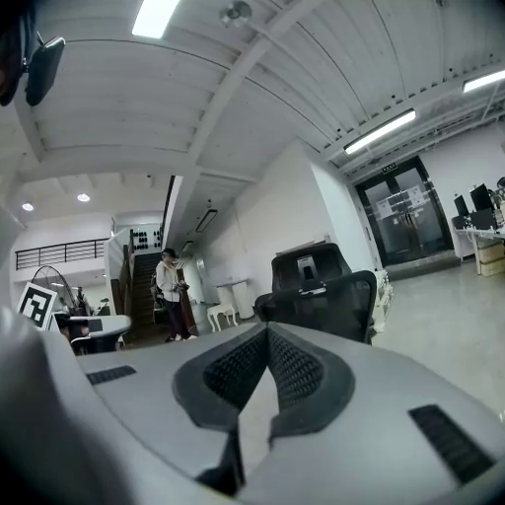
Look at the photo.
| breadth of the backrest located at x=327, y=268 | 0.131 m |
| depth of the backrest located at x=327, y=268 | 0.555 m |
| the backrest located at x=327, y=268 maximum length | 0.291 m |
